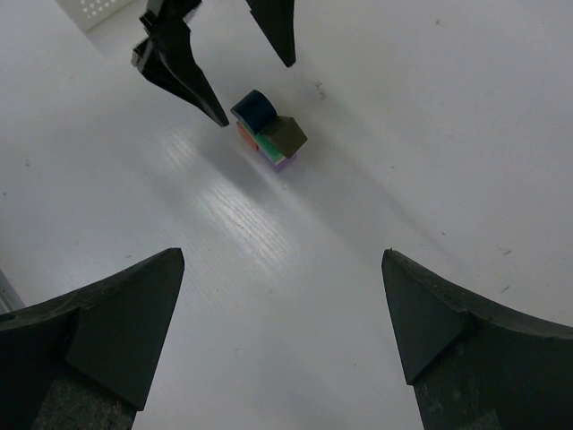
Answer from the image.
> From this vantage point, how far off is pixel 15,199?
37.7 centimetres
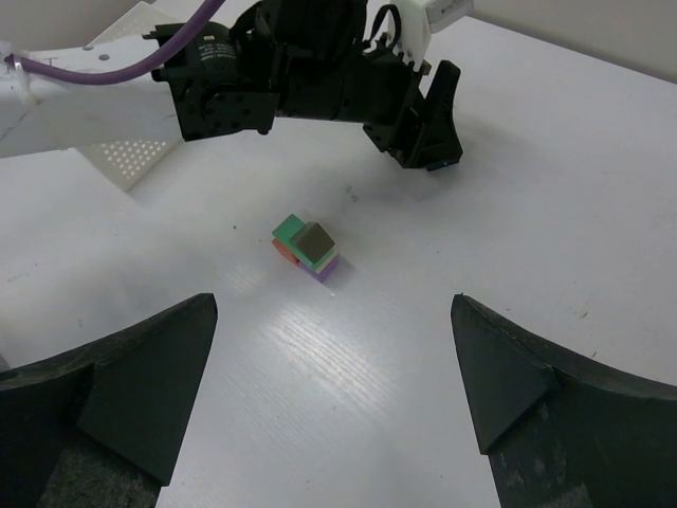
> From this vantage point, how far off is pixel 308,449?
36.4 centimetres
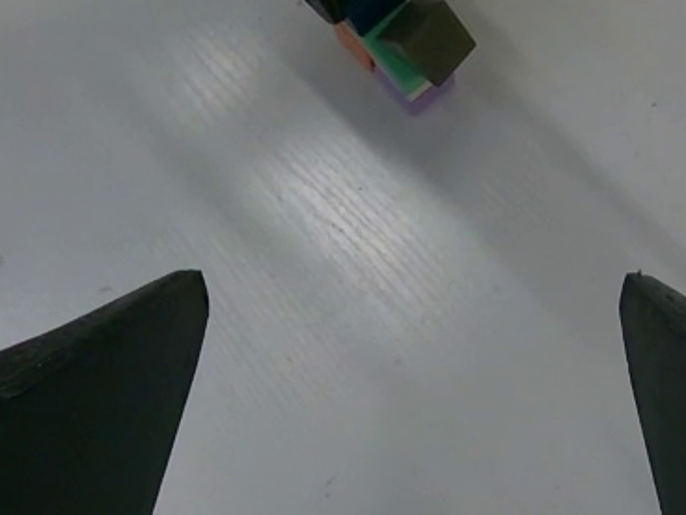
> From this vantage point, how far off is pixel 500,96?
36.6 centimetres
